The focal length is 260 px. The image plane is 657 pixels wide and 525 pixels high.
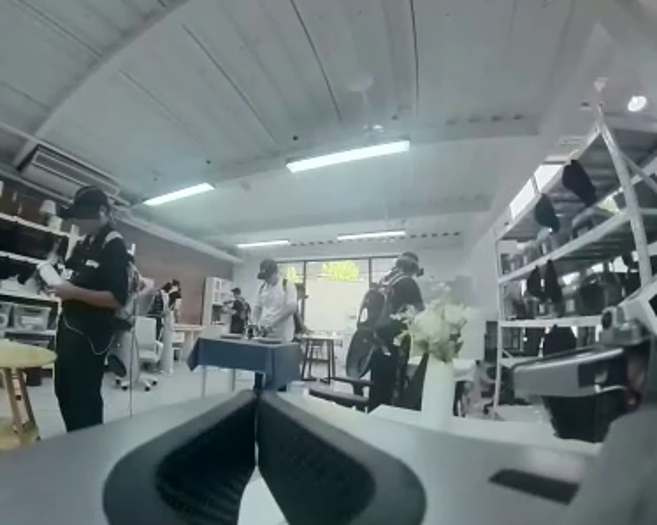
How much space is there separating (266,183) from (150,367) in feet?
10.832

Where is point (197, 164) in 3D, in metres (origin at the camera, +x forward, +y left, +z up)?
(2.939, 1.590, 1.272)

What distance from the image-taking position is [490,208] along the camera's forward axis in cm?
413.2

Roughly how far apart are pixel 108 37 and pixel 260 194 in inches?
111.65

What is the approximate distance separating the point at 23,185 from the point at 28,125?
0.895 m

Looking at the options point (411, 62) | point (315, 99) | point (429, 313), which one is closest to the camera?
point (429, 313)

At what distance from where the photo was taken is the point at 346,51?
1722mm

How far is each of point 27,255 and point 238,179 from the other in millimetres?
2743

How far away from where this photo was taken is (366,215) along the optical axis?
453.9 centimetres

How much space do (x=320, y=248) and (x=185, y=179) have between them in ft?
9.136

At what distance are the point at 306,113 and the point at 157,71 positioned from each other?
1376mm

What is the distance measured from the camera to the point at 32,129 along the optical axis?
1551 mm

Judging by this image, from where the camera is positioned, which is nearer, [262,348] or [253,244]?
[262,348]

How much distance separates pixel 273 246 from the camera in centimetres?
513.3

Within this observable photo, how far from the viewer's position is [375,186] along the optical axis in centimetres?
384.3

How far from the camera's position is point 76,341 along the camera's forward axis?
2.904 feet

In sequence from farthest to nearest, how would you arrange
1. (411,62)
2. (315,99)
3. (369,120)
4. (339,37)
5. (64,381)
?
(369,120), (315,99), (411,62), (339,37), (64,381)

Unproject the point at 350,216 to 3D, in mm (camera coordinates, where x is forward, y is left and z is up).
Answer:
(4587, -383, 773)

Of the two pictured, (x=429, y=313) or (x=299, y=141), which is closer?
(x=429, y=313)

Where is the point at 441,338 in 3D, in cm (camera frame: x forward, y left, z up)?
(58.6, -25.5, -16.3)

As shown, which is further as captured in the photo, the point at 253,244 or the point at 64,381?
the point at 253,244

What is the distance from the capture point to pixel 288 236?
4963 mm

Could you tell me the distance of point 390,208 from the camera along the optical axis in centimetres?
448.1
